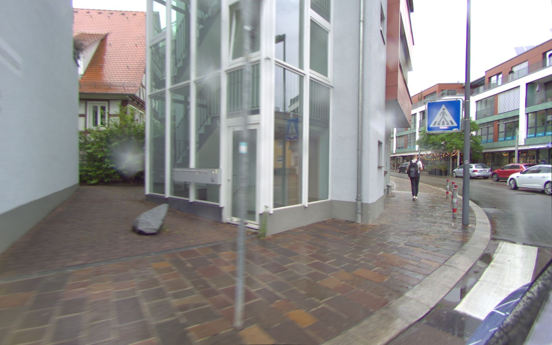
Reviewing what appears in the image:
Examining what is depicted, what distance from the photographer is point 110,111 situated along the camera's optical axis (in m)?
14.4

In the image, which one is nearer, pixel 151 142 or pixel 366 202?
pixel 366 202

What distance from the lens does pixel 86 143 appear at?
1252 cm

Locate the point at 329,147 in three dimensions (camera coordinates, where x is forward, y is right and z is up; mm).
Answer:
(7547, 1521, 564)

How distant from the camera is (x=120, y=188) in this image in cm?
1152

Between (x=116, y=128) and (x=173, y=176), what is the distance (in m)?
6.83

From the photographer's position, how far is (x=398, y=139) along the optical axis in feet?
167

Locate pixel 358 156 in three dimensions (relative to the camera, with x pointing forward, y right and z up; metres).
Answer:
(7.09, 2.14, 0.31)

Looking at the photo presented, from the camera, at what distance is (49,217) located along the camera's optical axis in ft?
20.6

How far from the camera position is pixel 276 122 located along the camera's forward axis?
6.36 metres

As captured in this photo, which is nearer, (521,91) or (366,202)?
(366,202)

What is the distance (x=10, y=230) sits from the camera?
4407mm

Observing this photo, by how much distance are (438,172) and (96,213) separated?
36.6 meters

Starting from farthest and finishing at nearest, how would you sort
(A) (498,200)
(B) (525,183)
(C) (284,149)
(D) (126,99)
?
(B) (525,183) → (D) (126,99) → (A) (498,200) → (C) (284,149)

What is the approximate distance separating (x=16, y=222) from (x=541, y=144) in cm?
3626

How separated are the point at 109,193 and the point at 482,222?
11.5 meters

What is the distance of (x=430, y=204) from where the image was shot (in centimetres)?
1007

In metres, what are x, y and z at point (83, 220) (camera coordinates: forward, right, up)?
(6.07, -4.01, -1.06)

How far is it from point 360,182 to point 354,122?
147cm

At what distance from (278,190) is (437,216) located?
14.6 ft

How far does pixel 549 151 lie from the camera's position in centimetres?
2778

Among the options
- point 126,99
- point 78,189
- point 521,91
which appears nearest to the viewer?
point 78,189

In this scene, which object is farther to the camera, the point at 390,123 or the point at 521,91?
the point at 521,91
